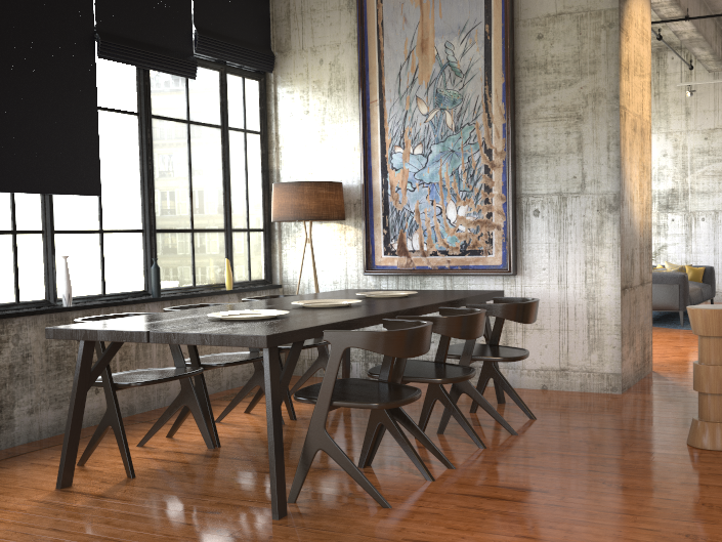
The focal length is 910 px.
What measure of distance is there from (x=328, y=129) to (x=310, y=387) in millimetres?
4710

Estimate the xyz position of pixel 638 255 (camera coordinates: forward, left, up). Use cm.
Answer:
(892, -276, 15)

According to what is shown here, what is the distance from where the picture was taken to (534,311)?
6.89 meters

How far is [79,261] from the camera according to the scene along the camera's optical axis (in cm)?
758

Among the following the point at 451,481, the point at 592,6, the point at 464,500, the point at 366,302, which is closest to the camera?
the point at 464,500

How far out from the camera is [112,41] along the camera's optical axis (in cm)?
775

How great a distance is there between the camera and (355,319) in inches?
222

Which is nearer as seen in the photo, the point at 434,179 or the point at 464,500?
the point at 464,500

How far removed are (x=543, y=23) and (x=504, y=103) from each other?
0.82 m

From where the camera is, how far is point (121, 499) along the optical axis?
17.6 ft

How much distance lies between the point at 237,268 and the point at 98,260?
6.35 ft

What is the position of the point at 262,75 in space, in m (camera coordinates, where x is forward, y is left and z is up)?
(9.83, 1.05, 2.09)

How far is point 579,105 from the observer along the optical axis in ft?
27.4

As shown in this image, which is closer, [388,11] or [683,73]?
[388,11]

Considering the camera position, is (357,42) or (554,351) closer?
(554,351)

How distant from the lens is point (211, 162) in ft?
29.9

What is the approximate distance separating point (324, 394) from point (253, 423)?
2.51 m

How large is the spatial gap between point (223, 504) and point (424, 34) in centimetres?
547

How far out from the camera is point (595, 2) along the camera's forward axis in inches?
324

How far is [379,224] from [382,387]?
398 centimetres

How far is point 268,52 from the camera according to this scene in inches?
385

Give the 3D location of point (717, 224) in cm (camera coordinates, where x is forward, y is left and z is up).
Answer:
(1824, -727, 94)

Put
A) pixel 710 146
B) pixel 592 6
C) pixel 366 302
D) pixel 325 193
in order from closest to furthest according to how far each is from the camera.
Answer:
1. pixel 366 302
2. pixel 592 6
3. pixel 325 193
4. pixel 710 146
